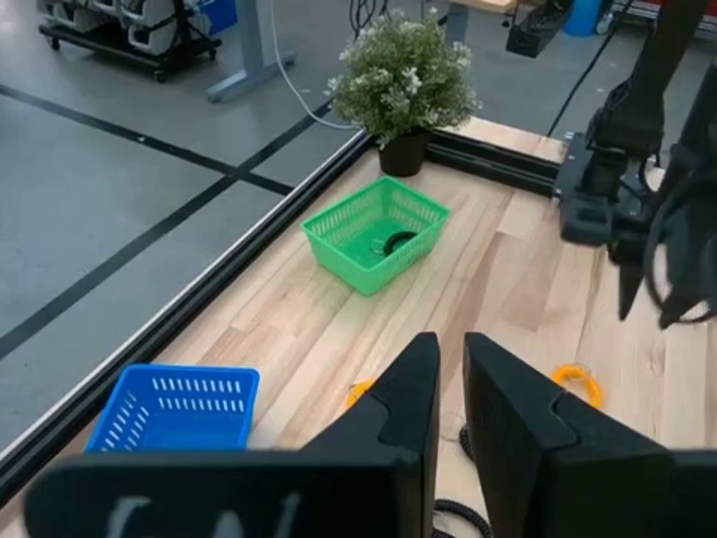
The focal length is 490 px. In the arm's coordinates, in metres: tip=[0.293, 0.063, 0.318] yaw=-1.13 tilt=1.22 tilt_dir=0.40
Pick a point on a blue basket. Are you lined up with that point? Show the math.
Blue basket: pixel (177, 405)
Going straight down, the gripper lands: below the picture
Error right in the picture ≈ -0.192 m
Error up in the picture ≈ 0.182 m
Picture right, in the arm's axes = (cos(yaw), sin(yaw)) = (cos(-1.13), sin(-1.13)) = (0.427, -0.904)
Picture up, in the arm's axes = (-sin(yaw), cos(yaw)) = (0.904, 0.427)
Move = error right × picture right + error up × picture up = -0.192 × (0.427, -0.904) + 0.182 × (0.904, 0.427) = (0.083, 0.251) m
Goal = tip + move = (0.293, 0.063) + (0.083, 0.251) = (0.376, 0.314) m
Length of the move = √(0.083² + 0.251²) = 0.264 m
Lined up (within 0.02 m)? 0.264 ≥ 0.02, so no
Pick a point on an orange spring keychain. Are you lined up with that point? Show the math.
Orange spring keychain: pixel (572, 372)
Going straight down, the gripper lands: below the picture
Error right in the picture ≈ 0.190 m
Error up in the picture ≈ 0.246 m
Picture right, in the arm's axes = (cos(yaw), sin(yaw)) = (cos(-1.13), sin(-1.13)) = (0.427, -0.904)
Picture up, in the arm's axes = (-sin(yaw), cos(yaw)) = (0.904, 0.427)
Move = error right × picture right + error up × picture up = 0.190 × (0.427, -0.904) + 0.246 × (0.904, 0.427) = (0.304, -0.067) m
Goal = tip + move = (0.293, 0.063) + (0.304, -0.067) = (0.597, -0.004) m
Length of the move = √(0.304² + (-0.067)²) = 0.311 m
Lined up (within 0.02 m)? 0.311 ≥ 0.02, so no
